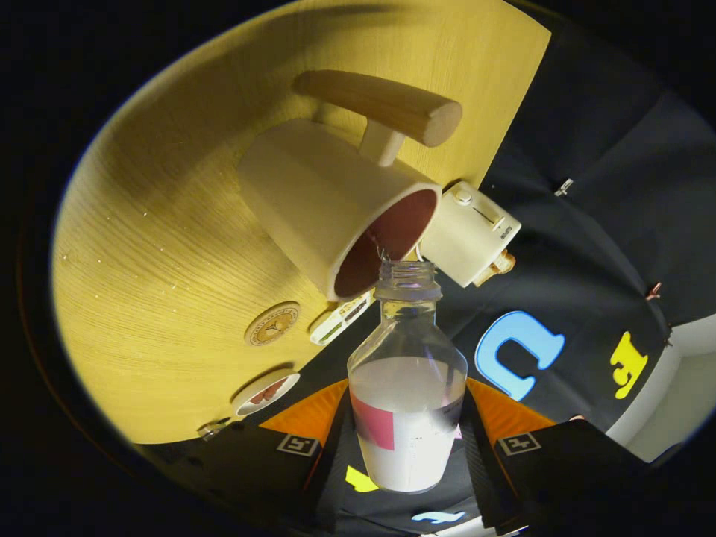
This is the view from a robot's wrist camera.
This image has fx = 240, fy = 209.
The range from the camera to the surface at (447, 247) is 47 cm.
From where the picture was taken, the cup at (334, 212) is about 8 cm away.
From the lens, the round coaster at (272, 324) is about 29 cm away.
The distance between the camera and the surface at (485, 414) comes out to 8 cm.
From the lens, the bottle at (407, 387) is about 9 cm away.
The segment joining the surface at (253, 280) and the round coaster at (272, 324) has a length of 9 cm.
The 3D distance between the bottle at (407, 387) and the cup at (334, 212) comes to 8 cm.
